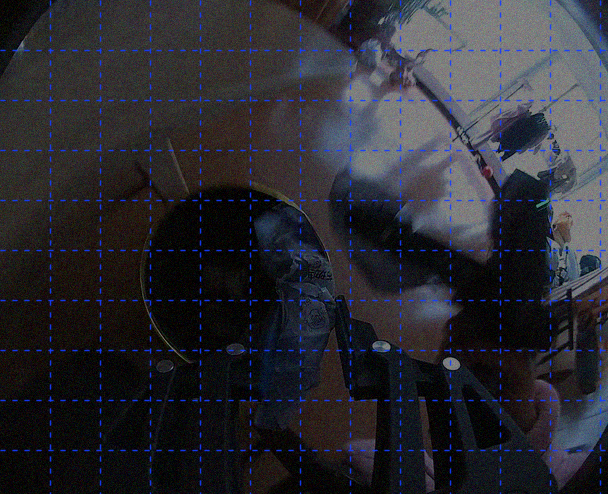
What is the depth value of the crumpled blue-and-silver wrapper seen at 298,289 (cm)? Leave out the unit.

11.5

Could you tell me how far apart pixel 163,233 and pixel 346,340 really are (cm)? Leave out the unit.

25.2

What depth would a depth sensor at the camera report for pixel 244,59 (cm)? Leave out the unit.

9.6

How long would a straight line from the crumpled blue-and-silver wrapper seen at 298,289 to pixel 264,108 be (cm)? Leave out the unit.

89.2

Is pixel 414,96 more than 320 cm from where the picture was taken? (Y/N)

N

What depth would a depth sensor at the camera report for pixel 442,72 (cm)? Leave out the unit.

184.7

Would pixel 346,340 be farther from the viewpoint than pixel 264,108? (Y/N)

N

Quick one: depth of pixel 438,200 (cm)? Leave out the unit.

133.6

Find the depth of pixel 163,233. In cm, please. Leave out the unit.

24.6

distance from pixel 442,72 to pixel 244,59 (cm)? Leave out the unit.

314.1

